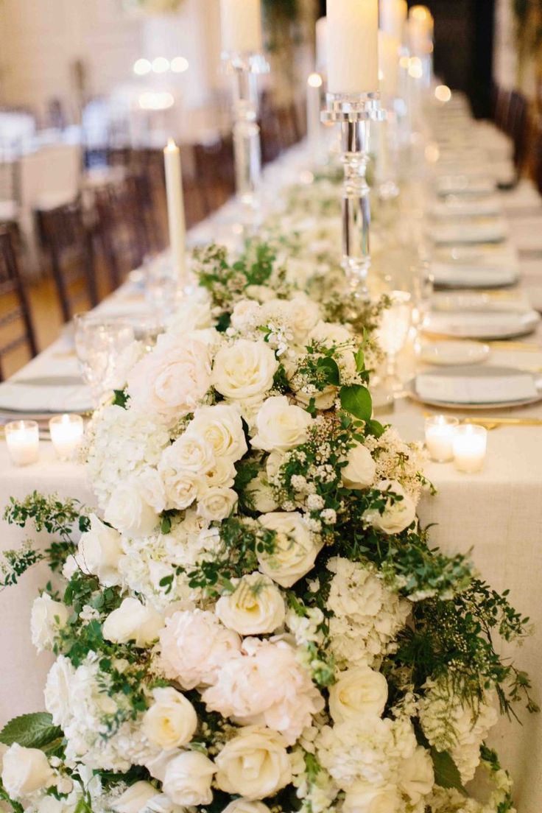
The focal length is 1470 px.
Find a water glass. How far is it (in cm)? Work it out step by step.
Pixel: (101, 350)
Edges: (96, 405), (104, 314)
Size in pixels = sqrt((104 - 96)**2 + (405 - 314)**2) = 91 px
Actual size ~ 15.0 cm
Distance from the camera = focal length * actual size / size in pixels = 1470 * 15.0 / 91 = 242.3 cm
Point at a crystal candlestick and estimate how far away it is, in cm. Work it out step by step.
Pixel: (354, 179)
Edges: (353, 94), (359, 296)
Size in pixels = sqrt((359 - 353)**2 + (296 - 94)**2) = 202 px
Actual size ~ 33.7 cm
Distance from the camera = focal length * actual size / size in pixels = 1470 * 33.7 / 202 = 245.2 cm
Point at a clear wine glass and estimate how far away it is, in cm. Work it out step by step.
Pixel: (395, 335)
Edges: (391, 391), (399, 291)
Size in pixels = sqrt((399 - 391)**2 + (391 - 291)**2) = 100 px
Actual size ~ 17.0 cm
Distance from the camera = focal length * actual size / size in pixels = 1470 * 17.0 / 100 = 249.9 cm
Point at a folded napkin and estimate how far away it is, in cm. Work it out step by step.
Pixel: (473, 275)
Edges: (431, 272), (518, 276)
Size in pixels = sqrt((518 - 431)**2 + (276 - 272)**2) = 87 px
Actual size ~ 19.8 cm
Distance from the camera = focal length * actual size / size in pixels = 1470 * 19.8 / 87 = 334.6 cm
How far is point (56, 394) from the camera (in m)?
2.556
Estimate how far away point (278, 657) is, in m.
1.914
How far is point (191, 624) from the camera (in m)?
1.946
